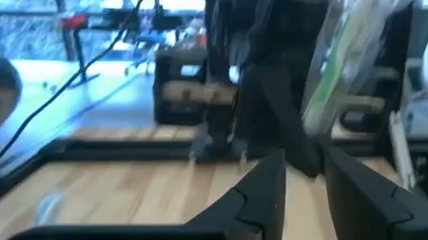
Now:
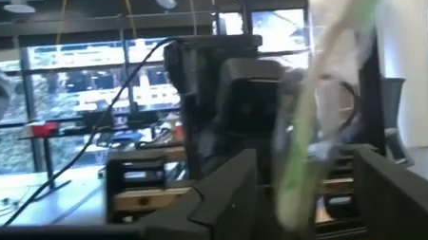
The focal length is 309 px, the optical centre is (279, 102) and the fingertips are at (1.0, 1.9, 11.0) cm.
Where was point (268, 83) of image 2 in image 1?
out of view
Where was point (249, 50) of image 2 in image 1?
out of view
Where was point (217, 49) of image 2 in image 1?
out of view
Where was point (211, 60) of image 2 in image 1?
out of view
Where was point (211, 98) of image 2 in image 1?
[250, 6]
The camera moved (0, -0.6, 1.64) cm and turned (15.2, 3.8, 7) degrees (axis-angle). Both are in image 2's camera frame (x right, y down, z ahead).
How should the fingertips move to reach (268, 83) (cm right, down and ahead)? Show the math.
Match in image 1: out of view, so can't triangulate
Depth by eye ≈ 20.3 cm
Right of the camera = (x − centre x) × depth ÷ focal length = (268 − 279) × 20.3 ÷ 309 = -0.7 cm
Down from the camera = (y − centre y) × depth ÷ focal length = (83 − 102) × 20.3 ÷ 309 = -1.2 cm
Offset = (right, down, depth) − fingertips = (-0.7, -1.2, 20.3) − (1.0, 1.9, 11.0) = (-1.7, -3.1, 9.3) cm
Would closing now pinch that exact spot? no
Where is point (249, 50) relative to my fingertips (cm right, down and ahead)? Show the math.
Match in image 1: out of view, so can't triangulate
Depth by eye ≈ 26.4 cm
Right of the camera = (x − centre x) × depth ÷ focal length = (249 − 279) × 26.4 ÷ 309 = -2.6 cm
Down from the camera = (y − centre y) × depth ÷ focal length = (50 − 102) × 26.4 ÷ 309 = -4.4 cm
Offset = (right, down, depth) − fingertips = (-2.6, -4.4, 26.4) − (1.0, 1.9, 11.0) = (-3.6, -6.3, 15.4) cm
Would closing now pinch that exact spot? no
